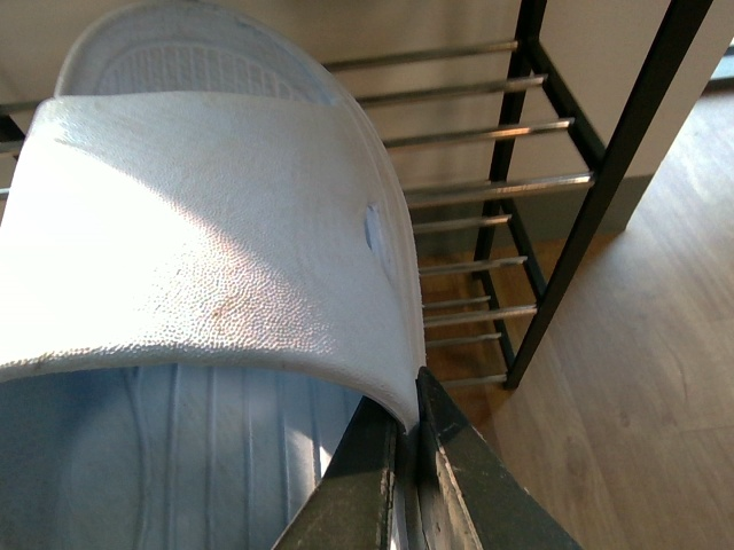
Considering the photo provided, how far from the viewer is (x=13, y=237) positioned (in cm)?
7.5

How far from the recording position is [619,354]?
0.61 m

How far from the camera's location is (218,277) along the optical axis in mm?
68

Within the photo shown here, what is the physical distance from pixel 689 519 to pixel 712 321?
0.887 feet

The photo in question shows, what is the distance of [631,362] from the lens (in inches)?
23.91

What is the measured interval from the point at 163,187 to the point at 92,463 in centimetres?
9.1

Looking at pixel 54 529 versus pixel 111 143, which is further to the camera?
pixel 54 529

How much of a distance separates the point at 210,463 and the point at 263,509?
0.069 ft

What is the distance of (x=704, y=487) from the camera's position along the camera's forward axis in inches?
20.68

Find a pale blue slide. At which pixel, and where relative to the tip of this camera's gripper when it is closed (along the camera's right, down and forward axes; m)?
[208, 229], offset (-0.034, -0.031, -0.026)

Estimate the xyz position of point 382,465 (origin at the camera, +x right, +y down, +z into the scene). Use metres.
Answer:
(0.002, 0.028, 0.068)

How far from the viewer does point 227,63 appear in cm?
13.8

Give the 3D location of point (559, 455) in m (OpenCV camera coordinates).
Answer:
(0.235, 0.214, 0.555)

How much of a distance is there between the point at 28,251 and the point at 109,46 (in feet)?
0.31

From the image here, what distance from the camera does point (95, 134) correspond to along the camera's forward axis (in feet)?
0.29

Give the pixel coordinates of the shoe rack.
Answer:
(505, 138)

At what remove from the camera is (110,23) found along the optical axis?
13.4 cm

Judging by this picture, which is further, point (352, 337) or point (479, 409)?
point (479, 409)

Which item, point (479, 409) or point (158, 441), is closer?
point (158, 441)
